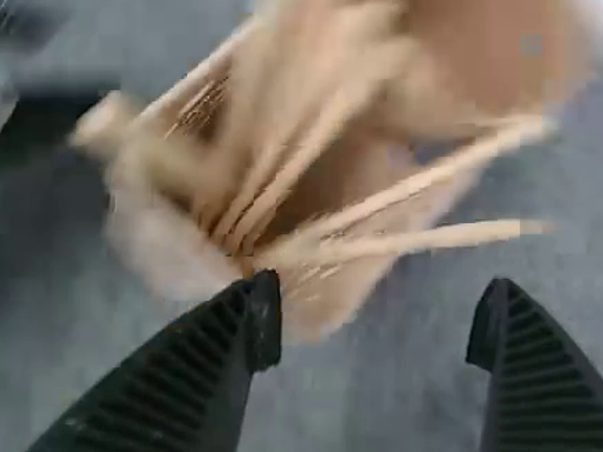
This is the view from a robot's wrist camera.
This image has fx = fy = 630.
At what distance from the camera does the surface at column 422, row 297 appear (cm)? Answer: 37 cm.
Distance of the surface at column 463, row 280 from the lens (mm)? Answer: 379 mm.
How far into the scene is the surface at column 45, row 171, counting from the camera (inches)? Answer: 12 in.
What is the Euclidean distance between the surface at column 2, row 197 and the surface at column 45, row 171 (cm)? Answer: 2 cm.
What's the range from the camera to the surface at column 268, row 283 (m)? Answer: 0.13 m.
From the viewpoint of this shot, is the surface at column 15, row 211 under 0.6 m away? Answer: Yes.
